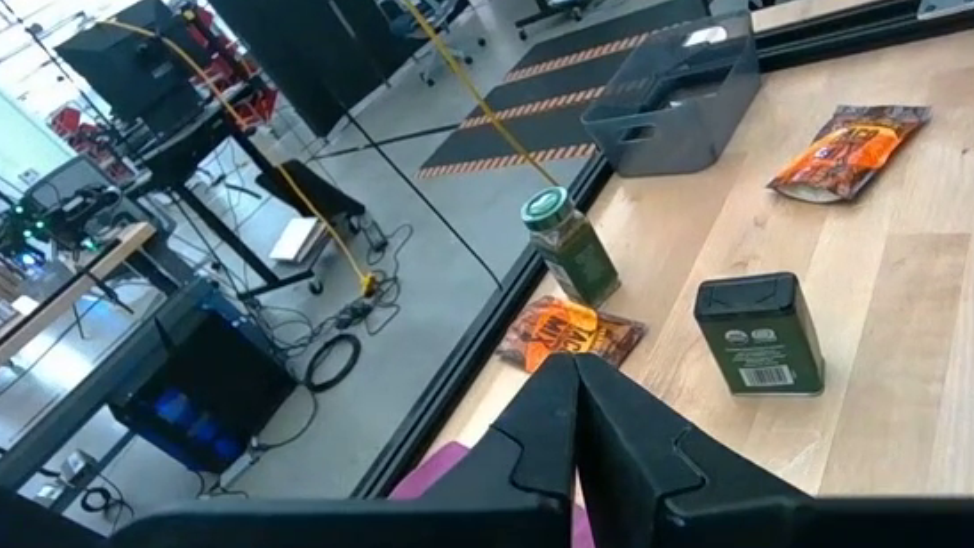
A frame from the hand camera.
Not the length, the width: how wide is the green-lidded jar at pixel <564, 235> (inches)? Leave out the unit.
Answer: 1.9
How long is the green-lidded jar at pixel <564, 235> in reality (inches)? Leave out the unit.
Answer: 4.5
